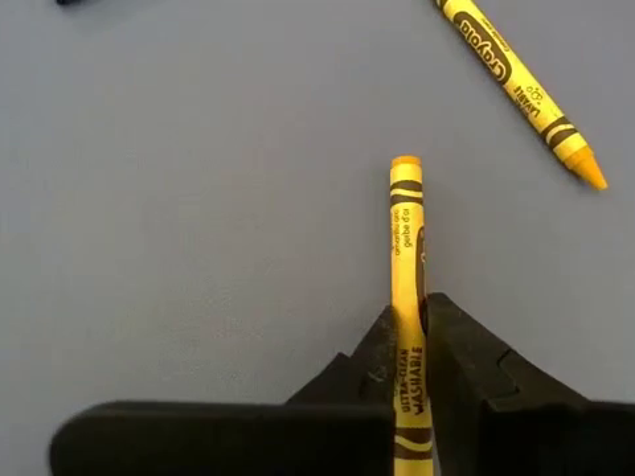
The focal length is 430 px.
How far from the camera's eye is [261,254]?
0.376 ft

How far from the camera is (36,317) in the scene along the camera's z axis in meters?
0.109

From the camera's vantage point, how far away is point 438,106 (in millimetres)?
129

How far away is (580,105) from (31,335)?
168 millimetres

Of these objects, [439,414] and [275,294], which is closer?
[439,414]

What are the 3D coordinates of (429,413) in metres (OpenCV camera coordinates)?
(0.023, 0.036, 0.086)

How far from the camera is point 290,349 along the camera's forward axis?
0.352 feet

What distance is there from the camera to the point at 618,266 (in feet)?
0.377

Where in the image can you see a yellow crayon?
(406, 250)

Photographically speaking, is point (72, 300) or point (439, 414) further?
point (72, 300)

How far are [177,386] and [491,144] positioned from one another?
109 millimetres

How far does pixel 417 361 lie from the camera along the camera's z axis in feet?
0.291

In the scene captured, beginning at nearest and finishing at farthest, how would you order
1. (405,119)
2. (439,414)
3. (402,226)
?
(439,414) → (402,226) → (405,119)

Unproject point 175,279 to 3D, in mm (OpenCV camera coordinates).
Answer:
(-36, 11, 112)

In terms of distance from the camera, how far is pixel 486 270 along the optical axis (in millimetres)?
114

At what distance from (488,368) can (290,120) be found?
0.089 m

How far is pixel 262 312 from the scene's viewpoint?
11.0 cm

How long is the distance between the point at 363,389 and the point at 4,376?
0.300 feet

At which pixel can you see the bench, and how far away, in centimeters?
[163, 197], 11.9 centimeters
